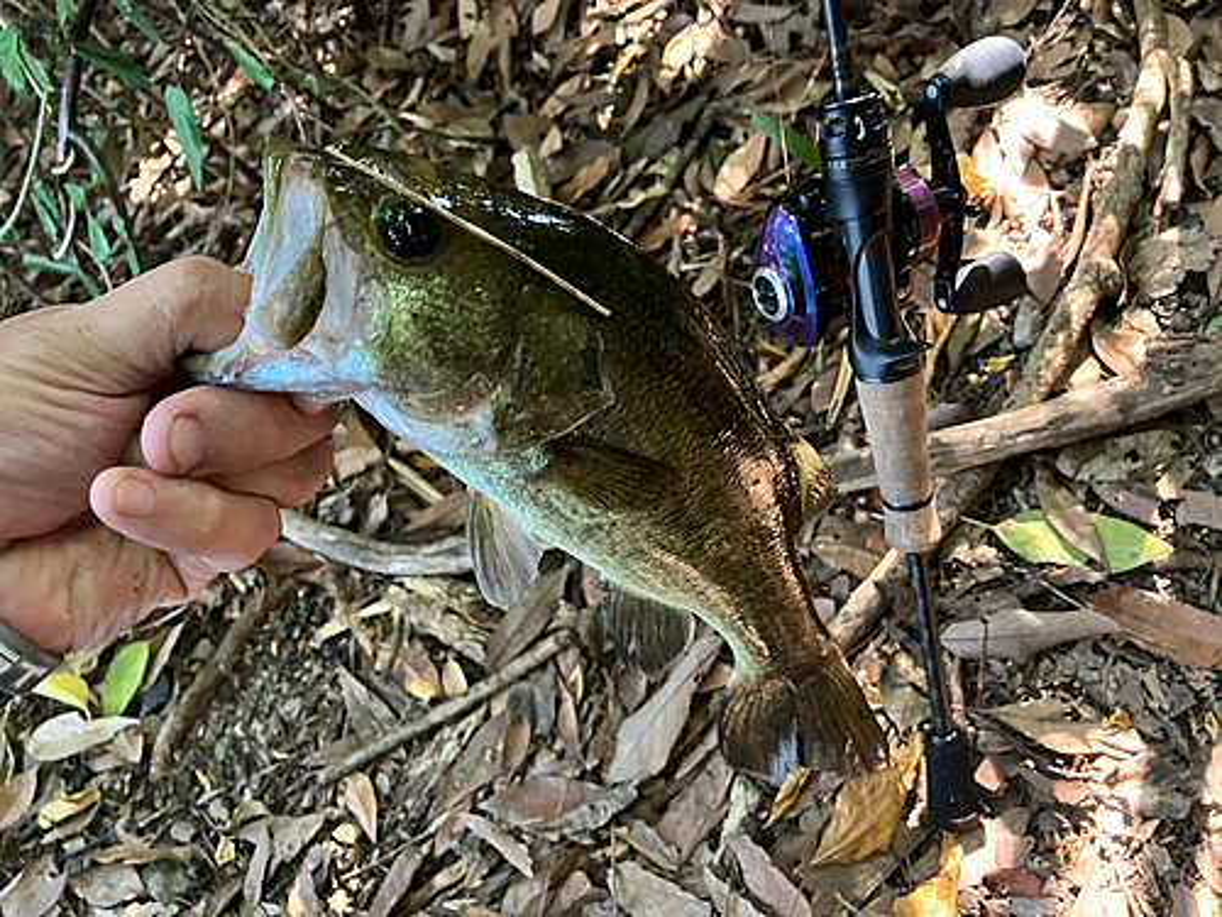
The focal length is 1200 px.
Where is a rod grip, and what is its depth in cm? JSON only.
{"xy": [903, 460], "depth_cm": 59.4}
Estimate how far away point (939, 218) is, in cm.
58.7
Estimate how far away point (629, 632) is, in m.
0.630
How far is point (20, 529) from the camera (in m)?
0.616
